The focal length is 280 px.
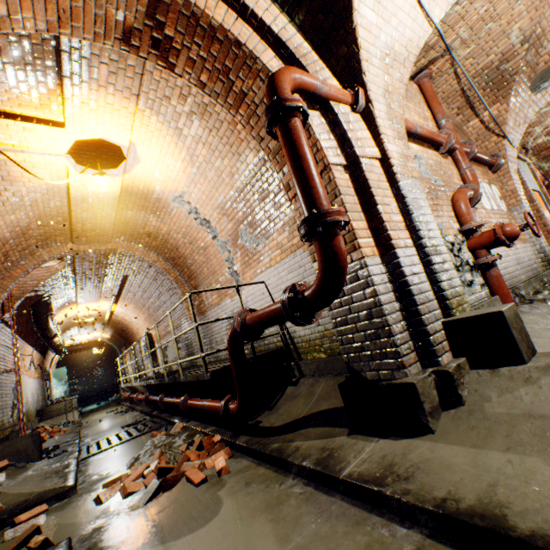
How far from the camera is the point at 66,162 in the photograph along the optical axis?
14.4ft

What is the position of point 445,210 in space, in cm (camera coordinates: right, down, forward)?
(242, -92, 390)

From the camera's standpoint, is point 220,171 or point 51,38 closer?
point 51,38

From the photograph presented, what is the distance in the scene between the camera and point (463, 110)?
5.76 m

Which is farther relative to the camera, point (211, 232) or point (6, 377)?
point (6, 377)

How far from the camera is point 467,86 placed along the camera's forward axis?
539cm

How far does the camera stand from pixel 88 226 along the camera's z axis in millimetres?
6293

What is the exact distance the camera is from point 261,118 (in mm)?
3051

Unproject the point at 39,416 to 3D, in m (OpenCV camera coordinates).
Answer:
(-9.94, 5.96, 11.59)

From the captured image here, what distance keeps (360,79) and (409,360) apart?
9.49ft

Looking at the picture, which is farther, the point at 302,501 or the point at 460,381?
the point at 460,381

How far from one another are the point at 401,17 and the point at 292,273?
336 centimetres

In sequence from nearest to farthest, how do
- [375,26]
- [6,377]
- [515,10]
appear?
[375,26] < [515,10] < [6,377]

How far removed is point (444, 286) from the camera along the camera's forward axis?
271cm

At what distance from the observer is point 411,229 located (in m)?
2.86

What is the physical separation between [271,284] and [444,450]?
345 cm

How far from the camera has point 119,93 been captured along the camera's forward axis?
11.7 feet

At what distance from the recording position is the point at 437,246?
2.92 meters

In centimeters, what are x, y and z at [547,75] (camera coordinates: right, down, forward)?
(531, -389, 536)

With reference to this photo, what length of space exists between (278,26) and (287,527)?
14.0ft

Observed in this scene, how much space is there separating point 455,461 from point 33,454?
726 centimetres

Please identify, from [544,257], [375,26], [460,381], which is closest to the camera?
[460,381]

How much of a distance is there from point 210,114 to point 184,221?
274 cm
